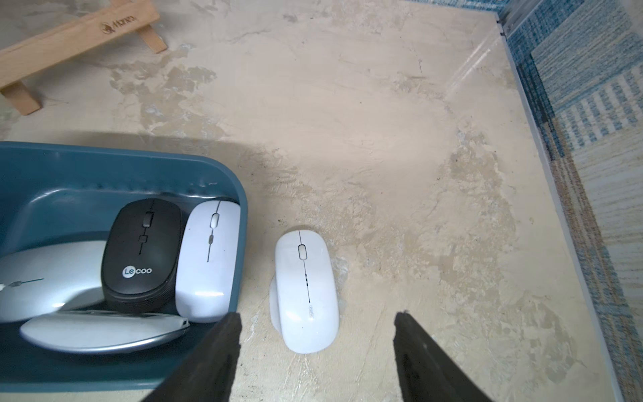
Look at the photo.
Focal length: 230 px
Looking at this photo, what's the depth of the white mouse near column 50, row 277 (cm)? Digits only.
20.1

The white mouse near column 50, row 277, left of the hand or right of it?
left

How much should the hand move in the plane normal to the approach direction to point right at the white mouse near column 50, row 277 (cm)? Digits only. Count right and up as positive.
(-24.1, -6.0)

